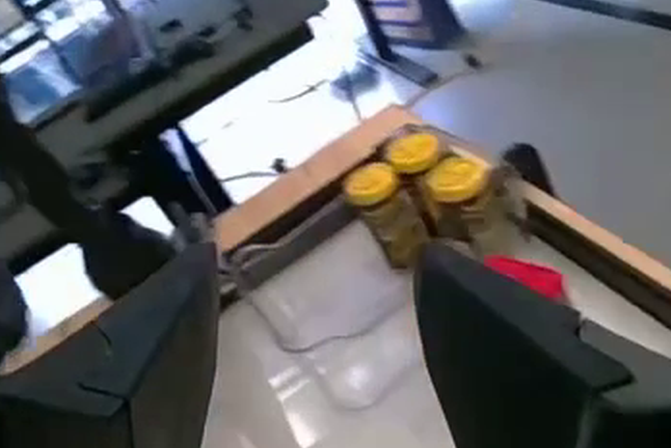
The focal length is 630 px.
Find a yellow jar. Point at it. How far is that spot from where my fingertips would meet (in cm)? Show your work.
Where the fingertips would meet: pixel (326, 266), depth ≈ 10.9 cm
Yellow jar: pixel (375, 194), depth ≈ 60.0 cm
Ahead = object depth - fingertip depth = 60.0 - 10.9 = 49.1 cm
Right of the fingertips ≈ 9.4 cm
Down from the fingertips ≈ 1.4 cm
Straight-line distance = √(ahead² + right² + down²) = √(49.1² + 9.4² + 1.4²) = 50.0 cm
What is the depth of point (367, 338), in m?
0.611
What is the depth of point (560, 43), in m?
2.393
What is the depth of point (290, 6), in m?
1.044
